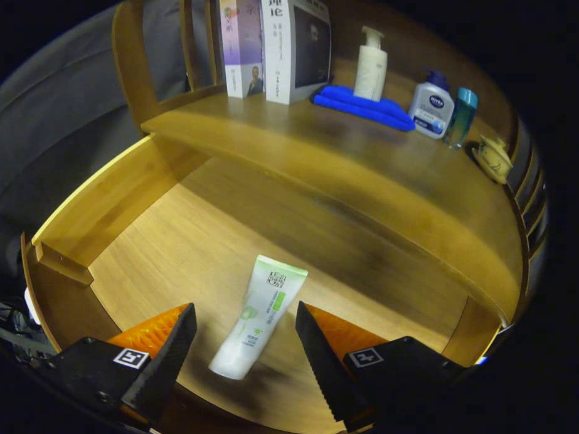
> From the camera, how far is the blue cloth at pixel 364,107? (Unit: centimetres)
about 21.2 centimetres
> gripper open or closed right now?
The gripper is open, with a wide gap between its two fingers.
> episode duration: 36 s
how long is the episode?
36 seconds
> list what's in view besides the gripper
A white and green tube, two books, a folded blue cloth, a white pump bottle, a Nivea bottle, a teal bottle and a small yellowish ornament, all on wooden surfaces.
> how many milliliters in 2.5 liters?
2.5 liters is 2500 milliliters.
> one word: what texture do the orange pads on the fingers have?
Ribbed
